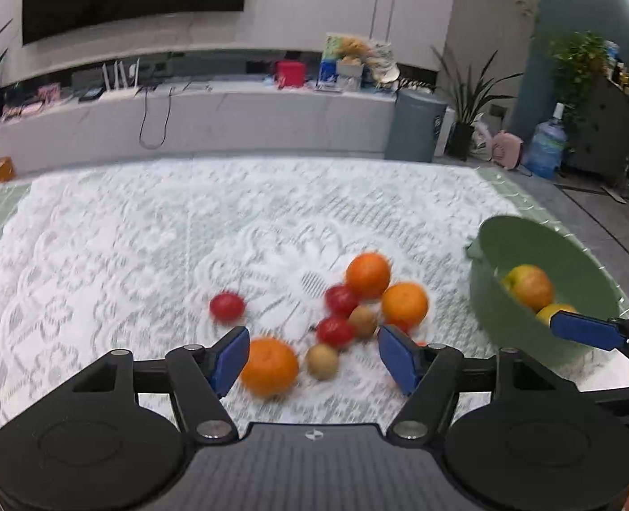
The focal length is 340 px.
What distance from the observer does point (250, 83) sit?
1.492 meters

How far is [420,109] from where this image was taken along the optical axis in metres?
1.390

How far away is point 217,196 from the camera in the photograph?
456mm

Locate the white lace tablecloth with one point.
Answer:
(133, 245)

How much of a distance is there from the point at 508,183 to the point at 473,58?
161.4cm

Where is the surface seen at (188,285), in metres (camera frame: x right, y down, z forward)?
(-0.127, 0.031, 0.321)

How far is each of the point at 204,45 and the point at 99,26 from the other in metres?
0.594

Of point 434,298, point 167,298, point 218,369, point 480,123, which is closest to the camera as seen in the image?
point 218,369

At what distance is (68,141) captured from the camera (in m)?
1.242

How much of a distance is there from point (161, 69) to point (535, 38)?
245.0 cm

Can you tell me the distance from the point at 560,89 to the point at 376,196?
100.70 inches

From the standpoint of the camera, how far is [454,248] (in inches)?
16.81

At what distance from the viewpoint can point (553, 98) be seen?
1.941 metres

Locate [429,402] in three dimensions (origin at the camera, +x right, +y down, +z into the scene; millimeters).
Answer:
(27, 35, 71)

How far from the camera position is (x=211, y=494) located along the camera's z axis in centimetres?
4.2

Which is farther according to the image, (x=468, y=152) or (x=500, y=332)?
(x=468, y=152)

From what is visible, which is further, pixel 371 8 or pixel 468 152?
pixel 468 152

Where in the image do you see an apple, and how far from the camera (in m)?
(530, 286), 0.303 m

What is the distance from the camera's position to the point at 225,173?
51.1cm

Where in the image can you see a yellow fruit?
(554, 311)

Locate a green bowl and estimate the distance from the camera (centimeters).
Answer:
(500,325), 26.5 centimeters
